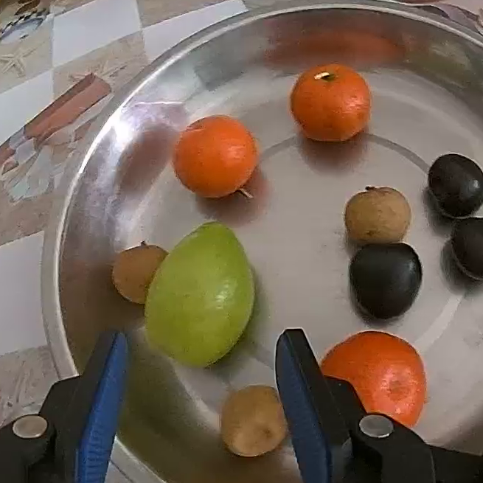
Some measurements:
Reading the image from its left edge, does the small brown fruit at pixel (x=377, y=213) come later than the green mango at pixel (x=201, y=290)?
Yes
Were the green mango and the small brown fruit at pixel (x=377, y=213) swapped, would the camera then see the small brown fruit at pixel (x=377, y=213) to the left or right of the green mango?
Left
Scanning the photo bottom row first and moving up, which gets encountered earlier, the small brown fruit at pixel (x=377, y=213) or the green mango?
The green mango
True or false: the small brown fruit at pixel (x=377, y=213) is not larger than the green mango in real life?
True
If this photo were flipped upside down, would the tangerine at pixel (x=329, y=96) appear above the small brown fruit at pixel (x=377, y=213)?
No
A tally swapped the sizes of the two items. Which item, the small brown fruit at pixel (x=377, y=213) or the green mango, did it record as the large one?
The small brown fruit
